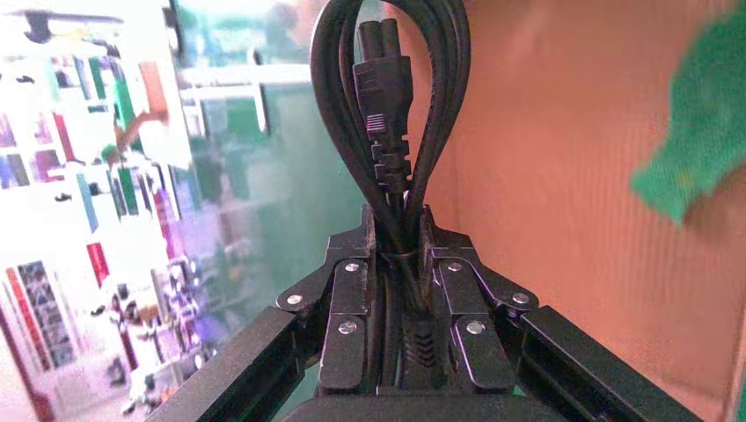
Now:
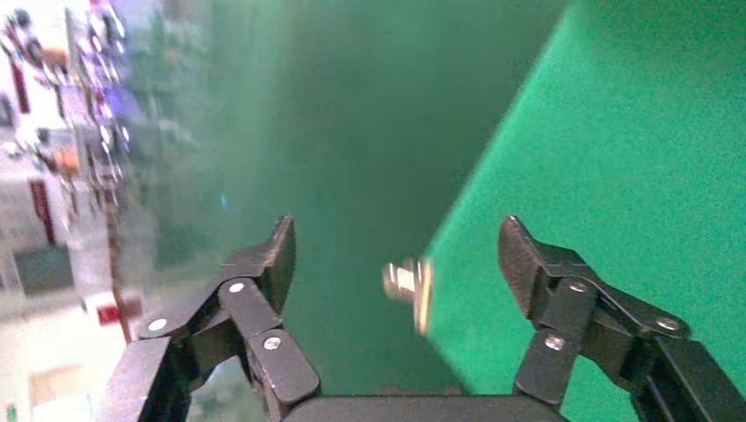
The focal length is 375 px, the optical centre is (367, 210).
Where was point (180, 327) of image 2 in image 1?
on the gripper
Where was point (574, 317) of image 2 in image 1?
on the gripper
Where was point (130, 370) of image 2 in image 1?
on the gripper
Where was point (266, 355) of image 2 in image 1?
on the gripper
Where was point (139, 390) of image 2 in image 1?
on the gripper
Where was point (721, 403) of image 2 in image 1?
on the gripper
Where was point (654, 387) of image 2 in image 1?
on the gripper
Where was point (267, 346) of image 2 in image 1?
on the gripper
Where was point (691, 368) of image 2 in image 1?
on the gripper
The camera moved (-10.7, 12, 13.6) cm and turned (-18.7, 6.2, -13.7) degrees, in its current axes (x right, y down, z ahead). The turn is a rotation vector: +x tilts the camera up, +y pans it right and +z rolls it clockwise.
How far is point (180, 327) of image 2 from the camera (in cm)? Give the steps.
Same point in image 1: it moves with the camera, so can't triangulate
Estimated depth ~ 9.7 cm
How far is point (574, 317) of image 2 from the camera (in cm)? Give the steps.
Same point in image 1: it moves with the camera, so can't triangulate
Estimated depth ~ 9.7 cm
